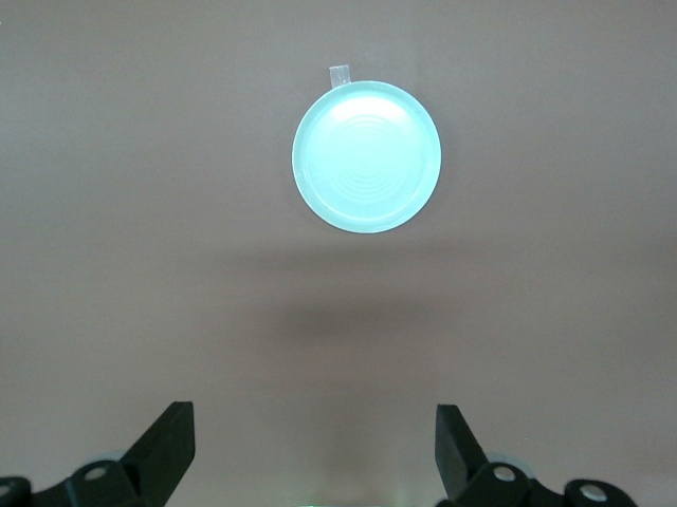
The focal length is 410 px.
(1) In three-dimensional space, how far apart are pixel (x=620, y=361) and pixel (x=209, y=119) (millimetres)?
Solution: Approx. 651 mm
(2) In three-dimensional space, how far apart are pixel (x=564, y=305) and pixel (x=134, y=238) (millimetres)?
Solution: Approx. 595 mm
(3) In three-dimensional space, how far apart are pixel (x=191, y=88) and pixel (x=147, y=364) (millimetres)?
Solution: Approx. 395 mm
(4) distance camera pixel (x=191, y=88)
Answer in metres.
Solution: Approx. 0.502 m
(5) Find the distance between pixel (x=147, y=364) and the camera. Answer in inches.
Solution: Approx. 23.7 in
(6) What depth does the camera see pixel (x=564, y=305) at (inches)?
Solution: Approx. 22.1 in
